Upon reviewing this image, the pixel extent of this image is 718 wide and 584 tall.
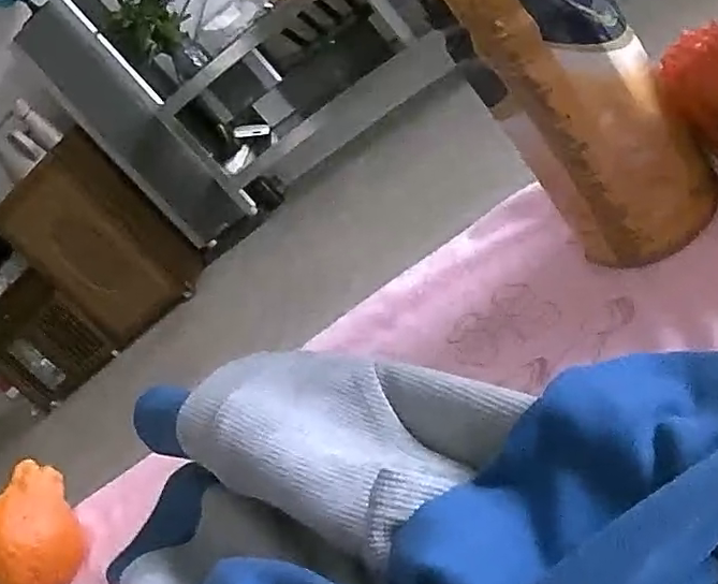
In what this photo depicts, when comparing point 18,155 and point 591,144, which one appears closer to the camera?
point 591,144

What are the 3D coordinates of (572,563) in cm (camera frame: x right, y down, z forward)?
(6.7, 8.4, 23.5)

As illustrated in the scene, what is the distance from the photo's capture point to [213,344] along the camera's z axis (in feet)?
6.533

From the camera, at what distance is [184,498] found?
505mm

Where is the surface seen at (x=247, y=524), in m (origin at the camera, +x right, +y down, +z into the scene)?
(-0.063, 0.125, 0.424)

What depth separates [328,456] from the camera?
1.222ft

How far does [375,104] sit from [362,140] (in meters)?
0.125

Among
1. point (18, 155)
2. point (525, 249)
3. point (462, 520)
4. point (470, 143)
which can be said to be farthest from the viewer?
point (18, 155)

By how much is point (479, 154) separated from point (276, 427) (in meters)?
1.445

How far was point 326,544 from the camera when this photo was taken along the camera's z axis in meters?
0.358

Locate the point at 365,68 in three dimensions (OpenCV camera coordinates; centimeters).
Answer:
(0.9, -64.2, 223.6)

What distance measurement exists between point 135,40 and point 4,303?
3.029 ft

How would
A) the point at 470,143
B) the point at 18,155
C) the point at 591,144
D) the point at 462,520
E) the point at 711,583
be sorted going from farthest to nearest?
the point at 18,155, the point at 470,143, the point at 591,144, the point at 462,520, the point at 711,583

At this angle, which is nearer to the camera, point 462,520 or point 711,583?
point 711,583

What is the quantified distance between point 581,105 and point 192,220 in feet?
7.115

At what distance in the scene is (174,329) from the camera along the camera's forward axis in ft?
7.560

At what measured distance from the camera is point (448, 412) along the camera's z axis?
1.216ft

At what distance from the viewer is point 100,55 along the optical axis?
2193 millimetres

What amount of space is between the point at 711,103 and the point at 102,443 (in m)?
1.963

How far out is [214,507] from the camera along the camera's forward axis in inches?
18.16

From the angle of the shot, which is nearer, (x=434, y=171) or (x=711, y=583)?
(x=711, y=583)

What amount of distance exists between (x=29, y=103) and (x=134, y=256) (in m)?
0.640

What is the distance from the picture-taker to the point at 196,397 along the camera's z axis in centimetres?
43.1
